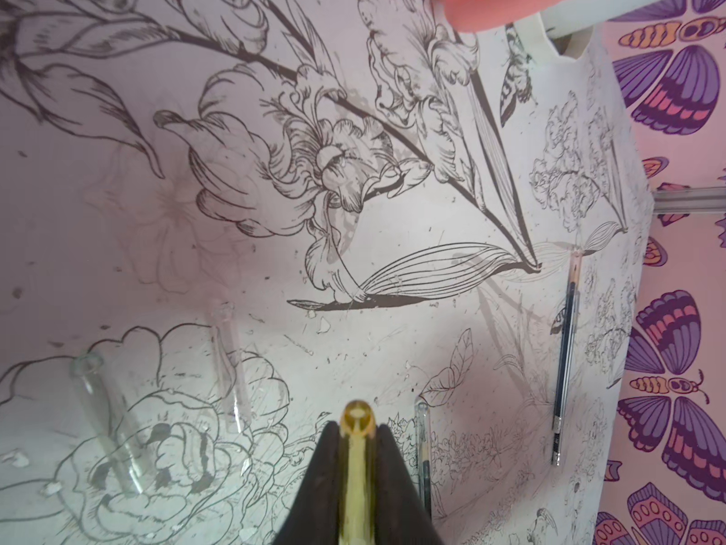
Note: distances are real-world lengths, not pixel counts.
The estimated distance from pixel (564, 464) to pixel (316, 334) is 17.8 inches.
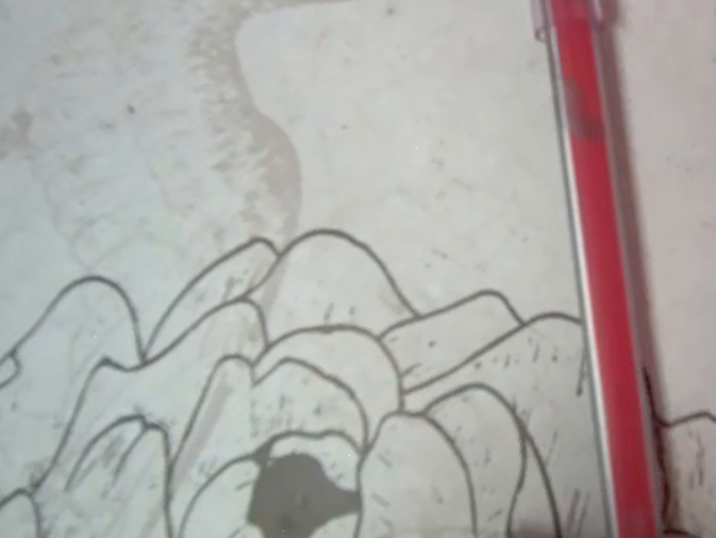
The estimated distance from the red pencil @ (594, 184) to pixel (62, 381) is 3.2 inches.
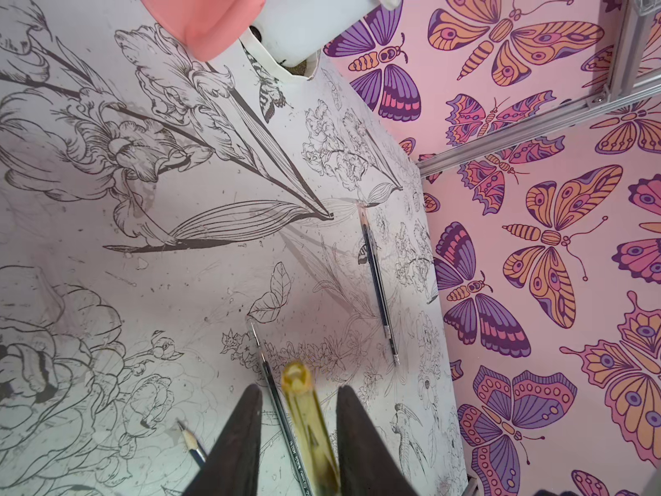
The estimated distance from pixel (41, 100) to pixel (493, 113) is 32.1 inches.
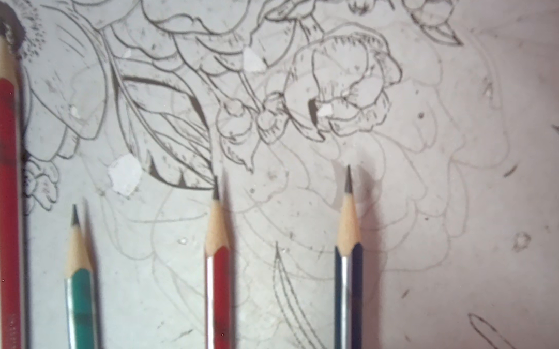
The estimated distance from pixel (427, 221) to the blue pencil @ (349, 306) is 1.2 inches.
